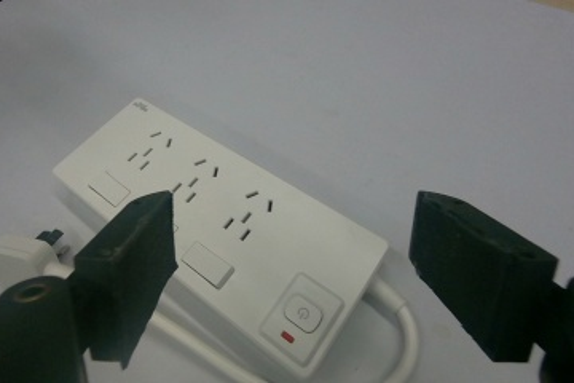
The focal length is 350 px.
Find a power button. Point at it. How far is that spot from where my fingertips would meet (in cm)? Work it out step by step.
Where the fingertips would meet: pixel (288, 211), depth ≈ 11.2 cm
Power button: pixel (302, 311), depth ≈ 17.5 cm
Ahead = object depth - fingertip depth = 17.5 - 11.2 = 6.3 cm
Right of the fingertips ≈ 1.2 cm
Down from the fingertips ≈ 5.4 cm
Distance = √(ahead² + right² + down²) = √(6.3² + 1.2² + 5.4²) = 8.4 cm
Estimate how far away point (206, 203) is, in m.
0.215
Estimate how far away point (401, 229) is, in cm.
22.1
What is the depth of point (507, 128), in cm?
25.2
